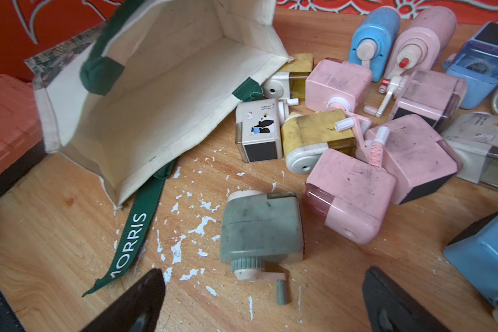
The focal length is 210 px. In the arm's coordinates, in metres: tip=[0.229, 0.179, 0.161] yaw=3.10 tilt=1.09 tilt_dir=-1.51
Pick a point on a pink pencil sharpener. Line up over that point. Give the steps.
Pink pencil sharpener: pixel (348, 191)
Going straight down, the gripper lands at: (291, 301)
Gap right in the picture: about 0.066 m
Gap up in the picture: about 0.084 m
Picture right, in the arm's axes = (cos(yaw), sin(yaw)) = (cos(3.10), sin(3.10)) = (-0.999, 0.042)
Picture up, in the arm's axes = (-sin(yaw), cos(yaw)) = (-0.042, -0.999)
Move = gap right * picture right + gap up * picture up = 0.066 * (-0.999, 0.042) + 0.084 * (-0.042, -0.999) = (-0.069, -0.081) m
New position = tip + move = (0.229, 0.179) + (-0.069, -0.081) = (0.160, 0.098) m
Distance to move = sqrt((-0.069)^2 + (-0.081)^2) = 0.106 m
Lined up before the move (within 0.02 m)? 0.106 >= 0.02, so no
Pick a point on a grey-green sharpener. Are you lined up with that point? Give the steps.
Grey-green sharpener: pixel (261, 223)
Going straight down, the gripper lands at: (291, 301)
Gap right in the picture: about -0.020 m
Gap up in the picture: about 0.056 m
Picture right, in the arm's axes = (cos(yaw), sin(yaw)) = (cos(3.10), sin(3.10)) = (-0.999, 0.042)
Picture up, in the arm's axes = (-sin(yaw), cos(yaw)) = (-0.042, -0.999)
Move = gap right * picture right + gap up * picture up = -0.020 * (-0.999, 0.042) + 0.056 * (-0.042, -0.999) = (0.018, -0.057) m
New position = tip + move = (0.229, 0.179) + (0.018, -0.057) = (0.247, 0.122) m
Distance to move = sqrt(0.018^2 + (-0.057)^2) = 0.060 m
Lined up (within 0.02 m)? 0.060 >= 0.02, so no
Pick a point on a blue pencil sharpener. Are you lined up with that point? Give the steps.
Blue pencil sharpener: pixel (374, 35)
Going straight down, the gripper lands at: (291, 301)
Gap right in the picture: about 0.143 m
Gap up in the picture: about 0.295 m
Picture right, in the arm's axes = (cos(yaw), sin(yaw)) = (cos(3.10), sin(3.10)) = (-0.999, 0.042)
Picture up, in the arm's axes = (-sin(yaw), cos(yaw)) = (-0.042, -0.999)
Move = gap right * picture right + gap up * picture up = 0.143 * (-0.999, 0.042) + 0.295 * (-0.042, -0.999) = (-0.155, -0.289) m
New position = tip + move = (0.229, 0.179) + (-0.155, -0.289) = (0.074, -0.110) m
Distance to move = sqrt((-0.155)^2 + (-0.289)^2) = 0.328 m
Lined up (within 0.02 m)? 0.328 >= 0.02, so no
